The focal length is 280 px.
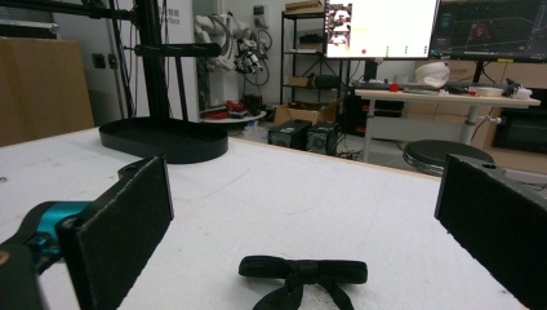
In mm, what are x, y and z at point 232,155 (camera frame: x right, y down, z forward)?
(-75, 2, 519)

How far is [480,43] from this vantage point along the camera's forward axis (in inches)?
60.40

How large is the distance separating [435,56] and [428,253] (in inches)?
68.95

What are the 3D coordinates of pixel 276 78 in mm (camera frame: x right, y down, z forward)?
(43, -985, 3626)

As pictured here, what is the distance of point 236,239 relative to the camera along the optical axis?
288 millimetres

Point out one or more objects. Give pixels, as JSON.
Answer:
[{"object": "bow tie", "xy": [303, 271]}]

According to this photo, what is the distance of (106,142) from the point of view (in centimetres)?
54.8

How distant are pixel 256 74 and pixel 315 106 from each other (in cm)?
102.7

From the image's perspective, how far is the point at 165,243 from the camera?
0.28 meters

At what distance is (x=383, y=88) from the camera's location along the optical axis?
1536 millimetres

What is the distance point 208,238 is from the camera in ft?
0.95

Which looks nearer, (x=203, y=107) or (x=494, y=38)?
(x=494, y=38)

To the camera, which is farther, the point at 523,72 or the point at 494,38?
the point at 523,72

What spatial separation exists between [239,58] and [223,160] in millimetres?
2929

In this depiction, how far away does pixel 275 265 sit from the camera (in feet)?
0.70

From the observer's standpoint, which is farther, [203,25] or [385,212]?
[203,25]

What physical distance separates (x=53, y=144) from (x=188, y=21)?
224.7 centimetres

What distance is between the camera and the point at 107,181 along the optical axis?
412 mm
